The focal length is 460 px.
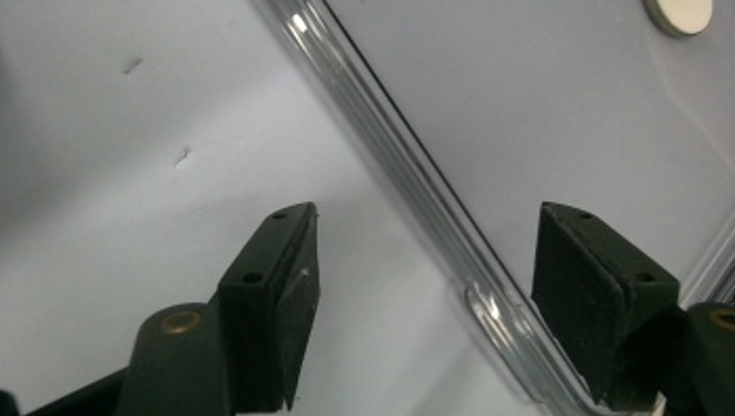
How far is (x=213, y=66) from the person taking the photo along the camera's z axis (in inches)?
4.27

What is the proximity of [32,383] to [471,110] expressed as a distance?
123mm

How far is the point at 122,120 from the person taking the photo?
3.95 inches

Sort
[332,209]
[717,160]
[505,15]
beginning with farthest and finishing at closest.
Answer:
[717,160] → [505,15] → [332,209]

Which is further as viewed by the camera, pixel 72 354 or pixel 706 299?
pixel 706 299

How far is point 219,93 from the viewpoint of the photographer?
10.8 cm

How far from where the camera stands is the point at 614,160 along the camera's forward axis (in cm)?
15.5

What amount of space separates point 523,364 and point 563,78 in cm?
9.3

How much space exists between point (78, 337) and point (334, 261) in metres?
0.056

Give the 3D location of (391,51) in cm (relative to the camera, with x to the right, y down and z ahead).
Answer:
(0.7, -4.3, 12.6)

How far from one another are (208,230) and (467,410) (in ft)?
0.276

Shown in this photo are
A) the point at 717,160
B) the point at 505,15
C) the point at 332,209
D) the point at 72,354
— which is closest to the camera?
the point at 72,354

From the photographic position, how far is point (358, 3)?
12.3cm

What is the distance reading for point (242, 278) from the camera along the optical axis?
66mm

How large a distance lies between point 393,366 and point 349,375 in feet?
0.040

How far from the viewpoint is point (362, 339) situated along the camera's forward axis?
0.379 feet

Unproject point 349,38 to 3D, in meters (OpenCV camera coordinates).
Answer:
(-0.005, -0.045, 0.121)

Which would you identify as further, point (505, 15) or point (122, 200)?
point (505, 15)

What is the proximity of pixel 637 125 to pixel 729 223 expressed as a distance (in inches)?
2.41

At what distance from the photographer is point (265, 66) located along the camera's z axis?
113mm

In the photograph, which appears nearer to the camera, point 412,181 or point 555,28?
point 412,181

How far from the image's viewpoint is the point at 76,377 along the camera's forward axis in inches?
3.65

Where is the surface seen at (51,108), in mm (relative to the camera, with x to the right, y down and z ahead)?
(-65, -20, 95)
